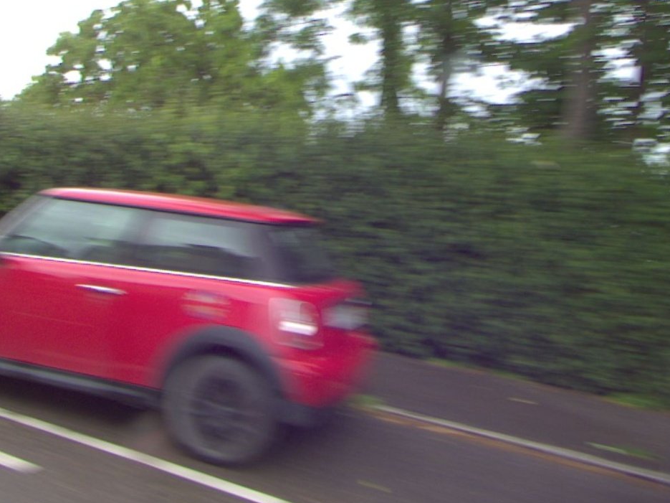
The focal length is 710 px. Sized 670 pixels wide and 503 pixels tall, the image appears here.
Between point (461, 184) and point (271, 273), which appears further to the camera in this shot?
point (461, 184)

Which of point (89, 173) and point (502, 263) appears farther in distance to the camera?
point (89, 173)

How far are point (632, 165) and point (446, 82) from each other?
4646 mm

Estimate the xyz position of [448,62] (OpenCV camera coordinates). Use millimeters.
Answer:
(1610, -2601, 10102)

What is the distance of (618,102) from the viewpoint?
10.0 metres

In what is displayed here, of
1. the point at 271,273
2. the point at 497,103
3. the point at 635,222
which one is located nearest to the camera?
the point at 271,273

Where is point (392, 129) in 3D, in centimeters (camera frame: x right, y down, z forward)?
(64, -133, 797)

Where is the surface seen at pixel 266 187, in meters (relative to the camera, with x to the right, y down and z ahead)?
(-0.77, -0.69, 7.91)

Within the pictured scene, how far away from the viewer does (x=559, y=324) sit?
6.91 metres

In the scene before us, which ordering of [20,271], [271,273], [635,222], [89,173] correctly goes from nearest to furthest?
[271,273], [20,271], [635,222], [89,173]

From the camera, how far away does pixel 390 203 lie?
24.2ft

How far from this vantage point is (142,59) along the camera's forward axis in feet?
71.3

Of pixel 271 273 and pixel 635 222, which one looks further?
pixel 635 222

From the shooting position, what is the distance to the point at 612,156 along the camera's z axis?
23.6 feet

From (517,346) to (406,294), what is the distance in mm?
1193

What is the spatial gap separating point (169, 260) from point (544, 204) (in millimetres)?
4055

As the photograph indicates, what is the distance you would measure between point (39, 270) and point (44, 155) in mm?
5163

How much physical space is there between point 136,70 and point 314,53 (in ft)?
36.5

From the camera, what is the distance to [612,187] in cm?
685

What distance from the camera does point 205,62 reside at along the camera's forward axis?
69.1 feet

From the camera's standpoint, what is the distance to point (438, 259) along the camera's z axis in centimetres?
746

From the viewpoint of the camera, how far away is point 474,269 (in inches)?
285

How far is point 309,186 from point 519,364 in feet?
9.09
